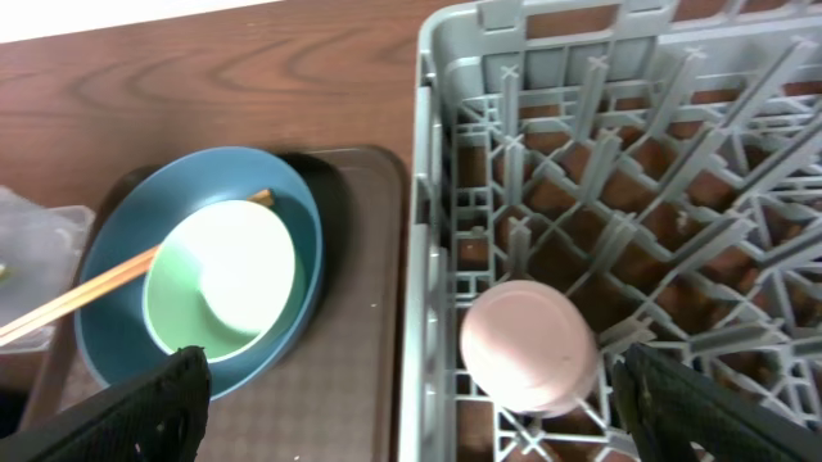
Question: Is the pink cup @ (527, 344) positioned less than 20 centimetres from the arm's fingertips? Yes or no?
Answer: Yes

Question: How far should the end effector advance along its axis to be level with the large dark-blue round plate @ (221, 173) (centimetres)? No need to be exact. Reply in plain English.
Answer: 27 centimetres more.

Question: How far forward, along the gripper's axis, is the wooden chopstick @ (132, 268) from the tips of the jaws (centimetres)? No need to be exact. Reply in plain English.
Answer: It's 20 centimetres.

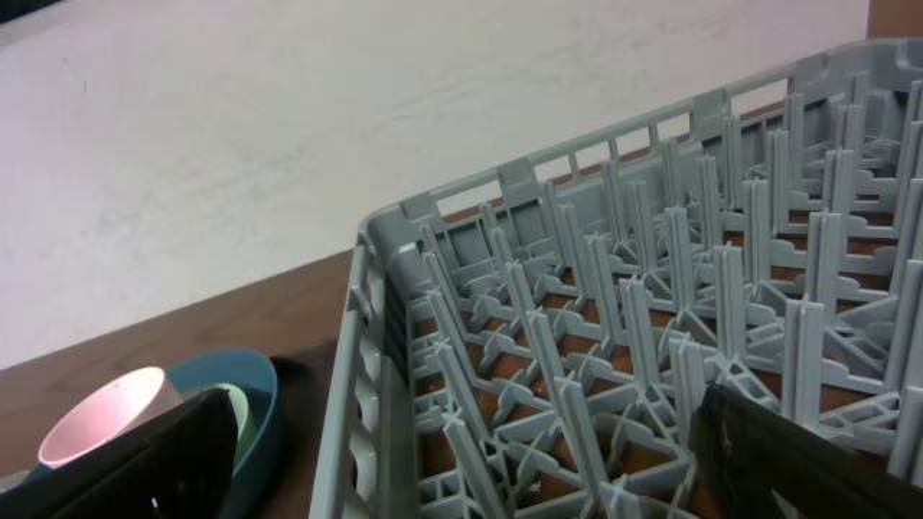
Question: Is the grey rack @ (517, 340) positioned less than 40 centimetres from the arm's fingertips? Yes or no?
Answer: Yes

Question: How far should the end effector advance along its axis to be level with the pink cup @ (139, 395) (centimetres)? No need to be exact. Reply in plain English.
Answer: 18 centimetres more.

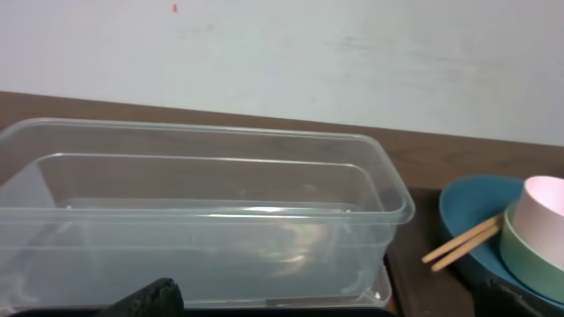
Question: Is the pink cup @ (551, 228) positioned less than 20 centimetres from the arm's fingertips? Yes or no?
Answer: No

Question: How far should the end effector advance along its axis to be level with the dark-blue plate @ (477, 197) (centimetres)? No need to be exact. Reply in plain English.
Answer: 28 centimetres more.

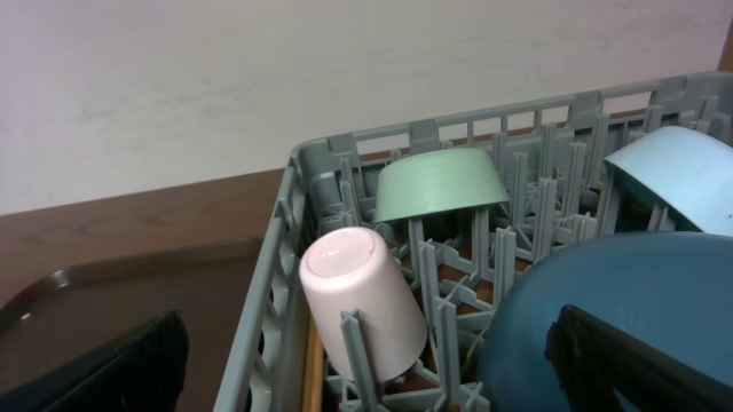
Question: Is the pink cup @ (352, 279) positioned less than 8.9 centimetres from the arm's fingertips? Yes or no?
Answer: No

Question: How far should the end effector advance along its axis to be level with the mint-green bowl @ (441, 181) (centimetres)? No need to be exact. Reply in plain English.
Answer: 20 centimetres more.

